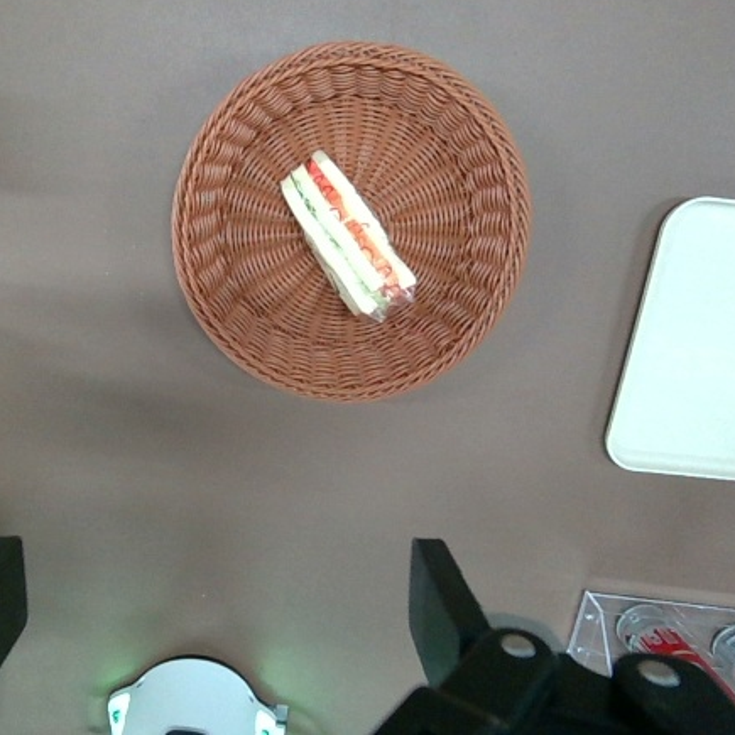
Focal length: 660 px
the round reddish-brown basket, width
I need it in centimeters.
29.1 centimetres
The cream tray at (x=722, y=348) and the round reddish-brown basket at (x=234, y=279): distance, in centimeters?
46.4 centimetres
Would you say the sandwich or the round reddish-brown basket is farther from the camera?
The round reddish-brown basket
